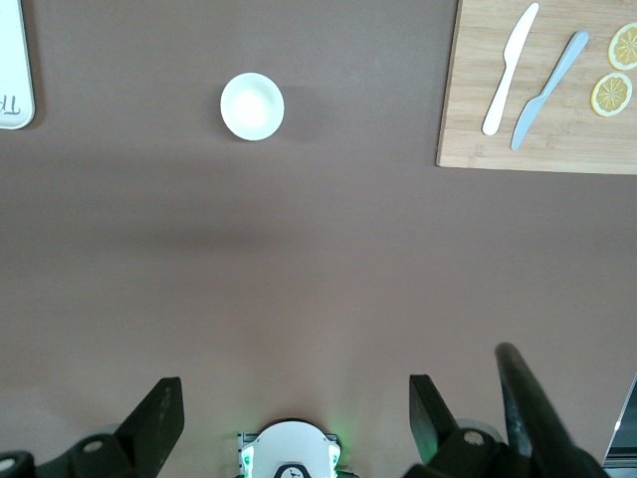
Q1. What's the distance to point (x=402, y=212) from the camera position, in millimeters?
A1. Depth: 601 mm.

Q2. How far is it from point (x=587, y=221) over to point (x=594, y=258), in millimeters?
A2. My estimate is 72 mm.

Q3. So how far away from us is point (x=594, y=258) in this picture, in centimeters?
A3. That's 65.2 cm.

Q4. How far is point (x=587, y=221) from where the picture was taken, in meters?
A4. Its depth is about 0.629 m.

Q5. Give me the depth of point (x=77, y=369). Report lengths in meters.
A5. Point (x=77, y=369) sits about 0.651 m away.

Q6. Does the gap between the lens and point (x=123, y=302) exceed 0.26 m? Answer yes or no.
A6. yes

